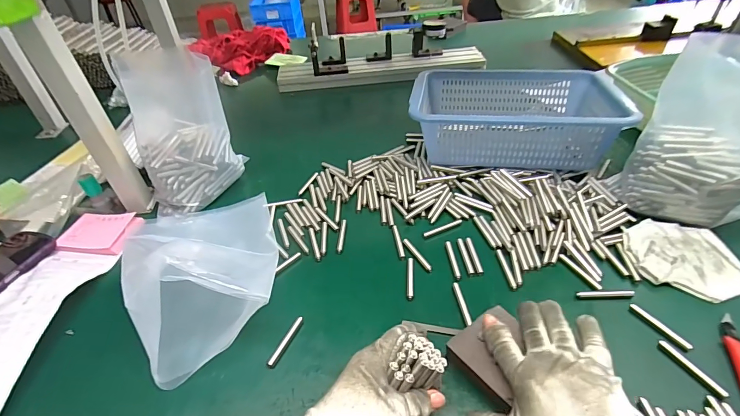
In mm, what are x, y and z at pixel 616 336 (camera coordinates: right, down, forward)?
(243, 127, 378)

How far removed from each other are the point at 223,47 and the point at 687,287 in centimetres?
114.6

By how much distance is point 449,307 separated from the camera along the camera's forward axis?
16.35 inches

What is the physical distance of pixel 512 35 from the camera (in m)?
1.11

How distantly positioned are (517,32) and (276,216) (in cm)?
95.4

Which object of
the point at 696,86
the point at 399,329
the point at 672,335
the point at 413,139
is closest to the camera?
the point at 399,329

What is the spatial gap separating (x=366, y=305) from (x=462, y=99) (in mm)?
466

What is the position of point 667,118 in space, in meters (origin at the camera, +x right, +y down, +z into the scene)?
(0.368, -0.111, 0.473)

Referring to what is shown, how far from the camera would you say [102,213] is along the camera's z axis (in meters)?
0.59

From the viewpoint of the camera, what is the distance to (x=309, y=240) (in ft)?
1.68

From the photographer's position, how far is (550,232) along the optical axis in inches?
19.13

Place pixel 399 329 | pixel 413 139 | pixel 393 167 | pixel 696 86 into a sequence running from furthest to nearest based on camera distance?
1. pixel 413 139
2. pixel 393 167
3. pixel 696 86
4. pixel 399 329

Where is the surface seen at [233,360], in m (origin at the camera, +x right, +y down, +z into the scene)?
(-0.137, 0.153, 0.384)

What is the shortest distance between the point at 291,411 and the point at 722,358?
0.40m

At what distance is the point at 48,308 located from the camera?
42.7cm

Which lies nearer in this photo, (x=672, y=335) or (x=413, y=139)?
(x=672, y=335)

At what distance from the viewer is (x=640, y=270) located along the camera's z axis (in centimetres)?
43.1

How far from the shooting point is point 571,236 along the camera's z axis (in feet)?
1.58

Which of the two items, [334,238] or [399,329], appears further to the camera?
[334,238]

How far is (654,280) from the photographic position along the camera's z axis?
1.386 ft

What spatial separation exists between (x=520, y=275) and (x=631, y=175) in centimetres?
21.9

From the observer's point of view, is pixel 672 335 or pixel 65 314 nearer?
pixel 672 335

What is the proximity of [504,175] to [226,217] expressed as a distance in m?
0.42
